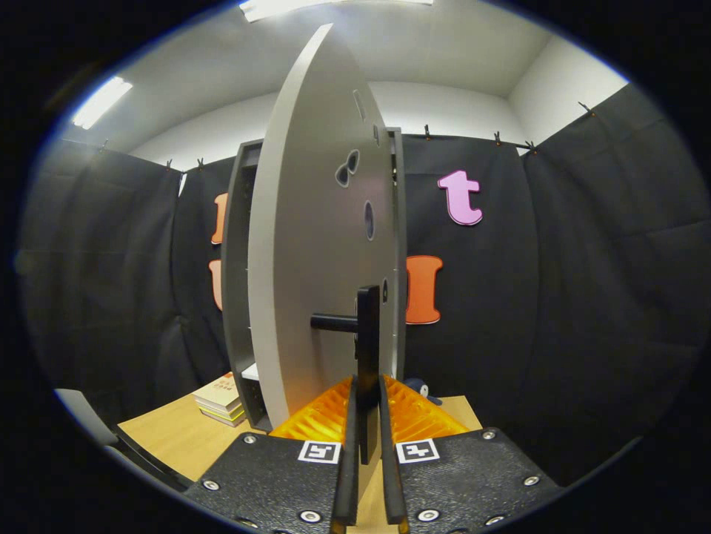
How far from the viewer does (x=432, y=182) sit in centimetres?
92.0

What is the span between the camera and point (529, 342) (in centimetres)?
77.5

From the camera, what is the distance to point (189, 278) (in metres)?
0.98

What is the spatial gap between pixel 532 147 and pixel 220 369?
1912 mm

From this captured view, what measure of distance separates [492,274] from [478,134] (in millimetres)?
826

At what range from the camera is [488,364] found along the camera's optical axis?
2.671ft

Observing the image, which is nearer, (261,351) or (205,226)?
(261,351)

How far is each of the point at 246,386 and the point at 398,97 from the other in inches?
64.04

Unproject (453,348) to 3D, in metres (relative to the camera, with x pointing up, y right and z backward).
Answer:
(-0.372, 0.389, -0.858)

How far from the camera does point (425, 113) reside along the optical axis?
1.01 meters

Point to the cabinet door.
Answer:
(315,245)

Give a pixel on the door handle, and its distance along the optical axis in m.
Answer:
(366,348), 0.119 m

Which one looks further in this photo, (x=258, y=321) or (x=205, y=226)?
(x=205, y=226)

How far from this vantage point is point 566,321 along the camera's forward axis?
0.67m

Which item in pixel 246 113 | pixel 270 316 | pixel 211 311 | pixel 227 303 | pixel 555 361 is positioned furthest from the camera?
pixel 246 113

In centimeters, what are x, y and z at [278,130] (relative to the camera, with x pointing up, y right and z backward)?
(8.2, -4.0, -10.3)

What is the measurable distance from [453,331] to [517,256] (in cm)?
43.6

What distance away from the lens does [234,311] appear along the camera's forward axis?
17.72 inches

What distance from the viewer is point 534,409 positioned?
2.253 ft
